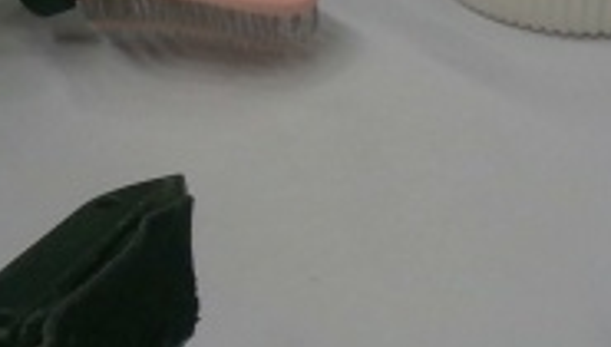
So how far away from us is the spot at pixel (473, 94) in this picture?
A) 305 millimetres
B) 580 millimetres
A)
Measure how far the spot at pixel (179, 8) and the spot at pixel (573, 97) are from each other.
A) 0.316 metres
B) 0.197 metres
B)
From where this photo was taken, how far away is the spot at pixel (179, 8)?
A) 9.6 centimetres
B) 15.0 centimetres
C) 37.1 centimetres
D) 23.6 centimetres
C)
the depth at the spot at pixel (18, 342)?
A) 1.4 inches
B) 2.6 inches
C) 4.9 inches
B)
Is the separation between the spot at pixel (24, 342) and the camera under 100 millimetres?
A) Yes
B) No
A)
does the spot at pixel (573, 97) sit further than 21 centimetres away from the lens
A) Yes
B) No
A)
